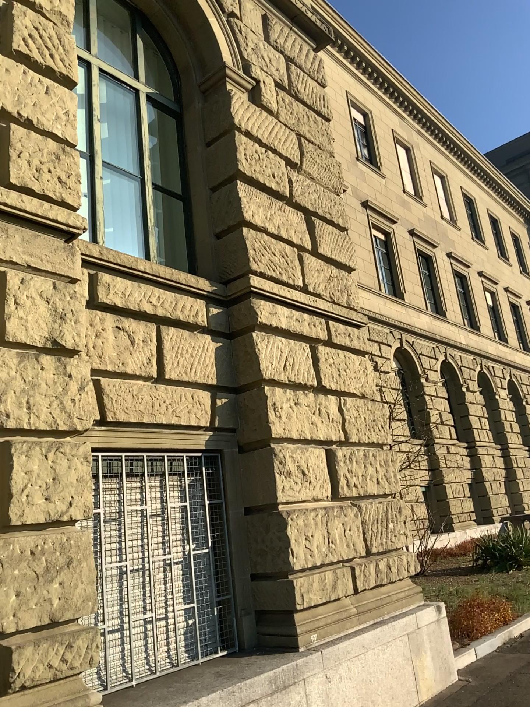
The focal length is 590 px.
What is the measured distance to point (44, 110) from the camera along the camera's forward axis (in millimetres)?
3955

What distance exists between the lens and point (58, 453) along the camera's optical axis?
3316 millimetres

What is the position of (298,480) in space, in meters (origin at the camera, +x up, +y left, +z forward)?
(-1.13, -0.29, 4.95)

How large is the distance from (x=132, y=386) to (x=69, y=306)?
0.88 m

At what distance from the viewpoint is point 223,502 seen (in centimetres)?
488

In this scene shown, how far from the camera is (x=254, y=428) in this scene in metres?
4.97

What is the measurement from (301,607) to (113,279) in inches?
117

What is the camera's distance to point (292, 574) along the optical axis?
15.2ft

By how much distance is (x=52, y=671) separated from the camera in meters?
3.00

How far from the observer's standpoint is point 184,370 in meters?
4.86

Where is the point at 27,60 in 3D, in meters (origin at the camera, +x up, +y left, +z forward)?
(1.94, 1.60, 3.99)

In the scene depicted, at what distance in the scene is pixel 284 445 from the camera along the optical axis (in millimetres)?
4980

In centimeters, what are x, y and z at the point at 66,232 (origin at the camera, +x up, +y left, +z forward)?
(75, 129, 385)

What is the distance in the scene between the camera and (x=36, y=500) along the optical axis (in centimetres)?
314

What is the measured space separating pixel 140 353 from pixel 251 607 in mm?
2163

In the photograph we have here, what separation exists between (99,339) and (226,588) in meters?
2.23
